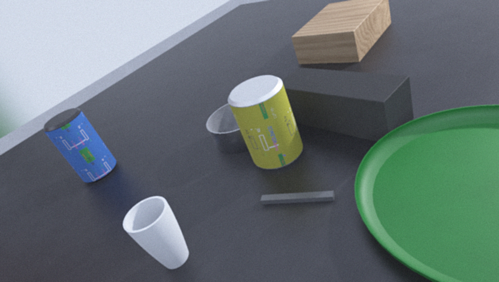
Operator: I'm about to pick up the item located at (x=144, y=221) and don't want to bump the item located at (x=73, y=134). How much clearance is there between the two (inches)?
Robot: 10
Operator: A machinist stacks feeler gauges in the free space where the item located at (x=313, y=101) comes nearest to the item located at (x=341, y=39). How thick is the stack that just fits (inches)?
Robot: 5
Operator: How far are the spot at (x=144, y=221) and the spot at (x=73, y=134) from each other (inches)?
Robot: 10
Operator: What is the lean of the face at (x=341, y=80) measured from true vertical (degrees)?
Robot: 90
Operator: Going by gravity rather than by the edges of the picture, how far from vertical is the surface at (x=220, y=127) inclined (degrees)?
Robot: 2
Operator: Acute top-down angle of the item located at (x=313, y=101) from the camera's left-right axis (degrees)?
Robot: 46
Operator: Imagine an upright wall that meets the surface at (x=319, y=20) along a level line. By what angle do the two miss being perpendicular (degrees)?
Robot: 0
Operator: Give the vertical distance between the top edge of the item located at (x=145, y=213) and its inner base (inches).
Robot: 3
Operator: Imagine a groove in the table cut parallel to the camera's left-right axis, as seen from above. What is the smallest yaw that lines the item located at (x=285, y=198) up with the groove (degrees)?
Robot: 16
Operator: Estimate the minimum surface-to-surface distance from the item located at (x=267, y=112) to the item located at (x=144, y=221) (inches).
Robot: 5
